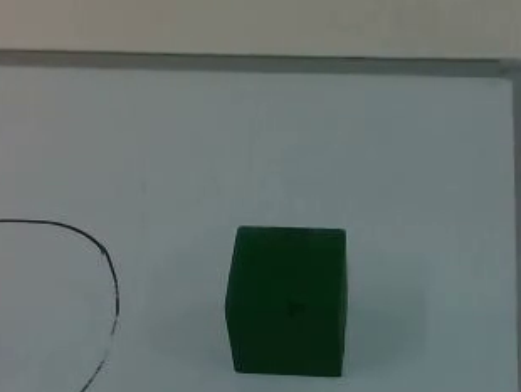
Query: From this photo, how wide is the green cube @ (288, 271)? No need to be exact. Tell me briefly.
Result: The green cube @ (288, 271) is approximately 5 cm in width.
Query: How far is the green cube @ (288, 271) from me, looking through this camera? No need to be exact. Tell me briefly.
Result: The camera sees the green cube @ (288, 271) at a depth of 43 cm.
